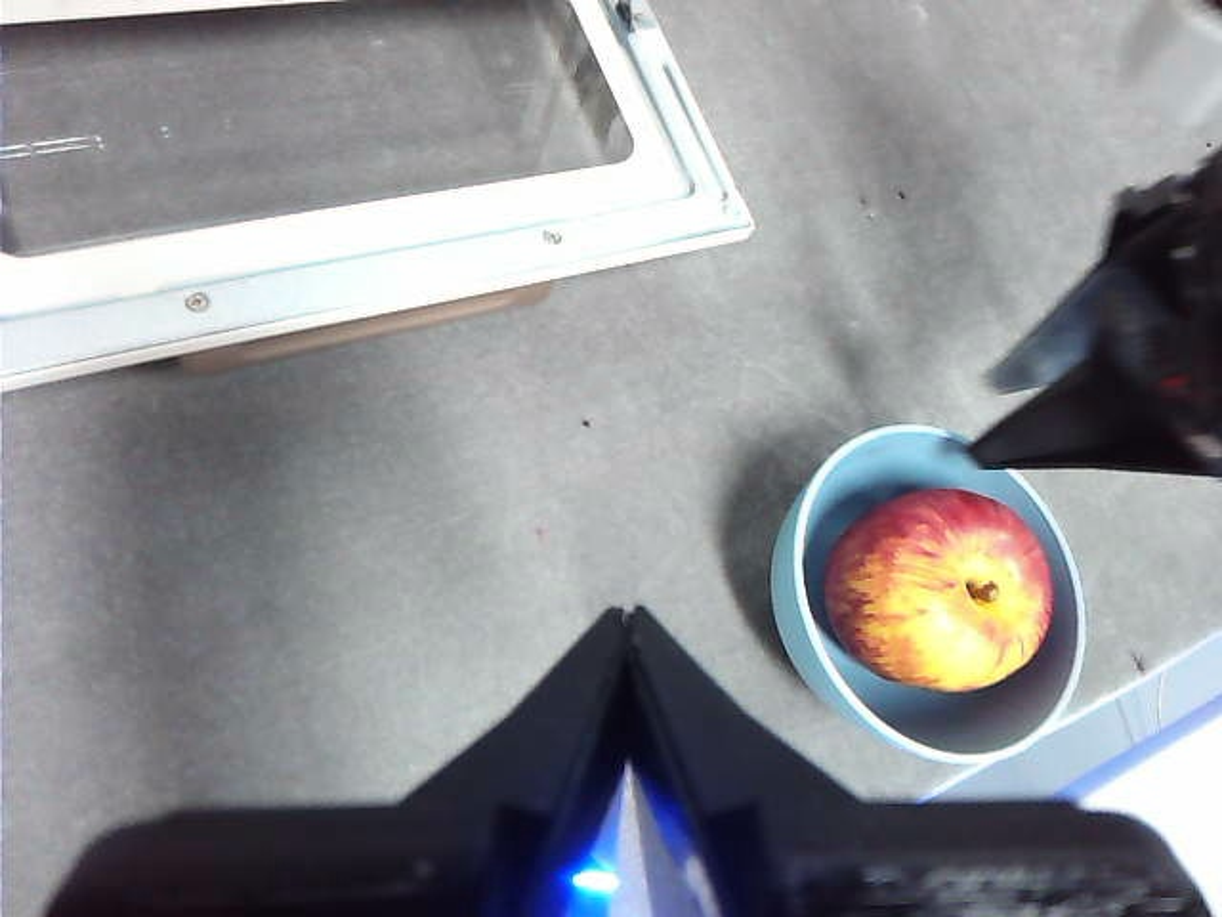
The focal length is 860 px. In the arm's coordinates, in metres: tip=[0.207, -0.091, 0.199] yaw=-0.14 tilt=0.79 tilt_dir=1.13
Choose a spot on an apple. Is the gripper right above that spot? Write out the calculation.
Apple: pixel (936, 583)
Spot straight below the gripper: (470, 756)
Offset right in the image: about 0.151 m
Offset up in the image: about 0.055 m
Image right, in the arm's axes = (cos(yaw), sin(yaw)) = (cos(-0.14), sin(-0.14)) = (0.990, -0.140)
Image up, in the arm's axes = (-sin(yaw), cos(yaw)) = (0.140, 0.990)
Move = offset right * image right + offset up * image up = 0.151 * (0.990, -0.140) + 0.055 * (0.140, 0.990) = (0.157, 0.033) m
Target = tip + move = (0.207, -0.091) + (0.157, 0.033) = (0.364, -0.058) m
Distance to move = sqrt(0.157^2 + 0.033^2) = 0.160 m
Lined up (within 0.02 m)? 0.160 >= 0.02, so no
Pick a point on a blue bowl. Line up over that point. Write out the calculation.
Blue bowl: pixel (974, 726)
Spot straight below the gripper: (470, 756)
Offset right in the image: about 0.180 m
Offset up in the image: about 0.010 m
Image right, in the arm's axes = (cos(yaw), sin(yaw)) = (cos(-0.14), sin(-0.14)) = (0.990, -0.140)
Image up, in the arm's axes = (-sin(yaw), cos(yaw)) = (0.140, 0.990)
Move = offset right * image right + offset up * image up = 0.180 * (0.990, -0.140) + 0.010 * (0.140, 0.990) = (0.180, -0.015) m
Target = tip + move = (0.207, -0.091) + (0.180, -0.015) = (0.387, -0.106) m
Distance to move = sqrt(0.180^2 + (-0.015)^2) = 0.181 m
Lined up before moving (within 0.02 m)? 0.181 >= 0.02, so no
